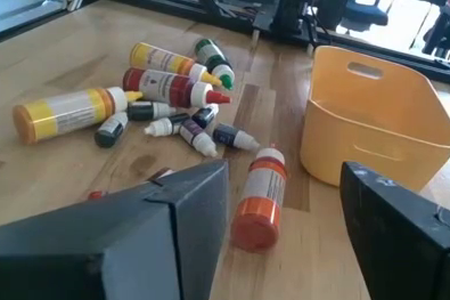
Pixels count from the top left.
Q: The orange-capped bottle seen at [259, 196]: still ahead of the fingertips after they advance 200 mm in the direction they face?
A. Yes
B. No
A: B
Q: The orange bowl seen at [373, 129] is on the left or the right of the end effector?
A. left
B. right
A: B
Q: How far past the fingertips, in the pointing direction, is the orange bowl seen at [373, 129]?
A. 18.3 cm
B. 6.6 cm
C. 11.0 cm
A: A
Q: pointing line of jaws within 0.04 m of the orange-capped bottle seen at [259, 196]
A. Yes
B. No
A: B
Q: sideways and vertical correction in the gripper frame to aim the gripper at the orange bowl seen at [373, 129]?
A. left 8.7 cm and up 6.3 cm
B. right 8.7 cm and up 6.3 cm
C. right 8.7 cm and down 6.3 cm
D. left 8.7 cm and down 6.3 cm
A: C
